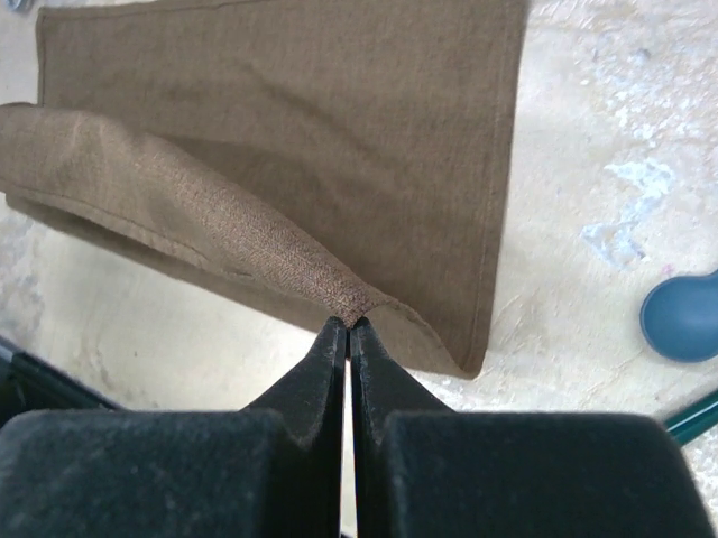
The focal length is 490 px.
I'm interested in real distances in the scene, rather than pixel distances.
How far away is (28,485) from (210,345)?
1.271 ft

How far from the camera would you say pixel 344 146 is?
336 millimetres

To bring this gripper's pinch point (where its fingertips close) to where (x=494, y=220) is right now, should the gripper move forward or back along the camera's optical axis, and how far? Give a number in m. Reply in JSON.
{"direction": "forward", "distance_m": 0.145}

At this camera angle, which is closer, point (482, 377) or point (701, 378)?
point (701, 378)

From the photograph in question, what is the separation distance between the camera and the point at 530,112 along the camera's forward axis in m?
0.28

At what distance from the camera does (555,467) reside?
0.103 feet

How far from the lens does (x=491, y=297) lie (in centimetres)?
29.6

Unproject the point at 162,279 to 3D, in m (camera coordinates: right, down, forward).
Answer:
(-0.173, 0.009, 0.423)

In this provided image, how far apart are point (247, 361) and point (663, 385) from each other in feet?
0.92

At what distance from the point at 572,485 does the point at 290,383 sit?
6.7 centimetres

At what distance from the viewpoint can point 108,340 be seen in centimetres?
45.9

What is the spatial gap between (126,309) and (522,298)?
35.0cm

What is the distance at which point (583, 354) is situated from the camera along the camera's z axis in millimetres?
275

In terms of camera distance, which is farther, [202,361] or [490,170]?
[202,361]

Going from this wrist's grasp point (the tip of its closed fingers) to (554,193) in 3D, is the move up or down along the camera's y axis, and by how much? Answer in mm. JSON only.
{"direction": "up", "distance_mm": 61}

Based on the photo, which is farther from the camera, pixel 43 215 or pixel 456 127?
pixel 43 215

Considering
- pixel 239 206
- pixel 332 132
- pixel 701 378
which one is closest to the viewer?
pixel 239 206

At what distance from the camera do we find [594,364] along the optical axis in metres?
0.27

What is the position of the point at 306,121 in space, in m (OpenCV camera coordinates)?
(-0.038, -0.105, 0.350)

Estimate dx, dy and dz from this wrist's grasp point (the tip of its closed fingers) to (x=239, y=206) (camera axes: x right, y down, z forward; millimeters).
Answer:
(-53, -47, 80)

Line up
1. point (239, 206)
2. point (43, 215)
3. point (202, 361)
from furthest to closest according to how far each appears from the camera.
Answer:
point (43, 215) → point (202, 361) → point (239, 206)

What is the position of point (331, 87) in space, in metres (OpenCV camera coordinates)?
(-0.020, -0.126, 0.341)

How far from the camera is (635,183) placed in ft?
0.86

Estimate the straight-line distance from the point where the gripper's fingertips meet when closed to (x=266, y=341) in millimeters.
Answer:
238

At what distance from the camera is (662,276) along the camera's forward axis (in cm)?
25.7

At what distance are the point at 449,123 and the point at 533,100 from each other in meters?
0.05

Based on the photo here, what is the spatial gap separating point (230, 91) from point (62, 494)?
0.39 metres
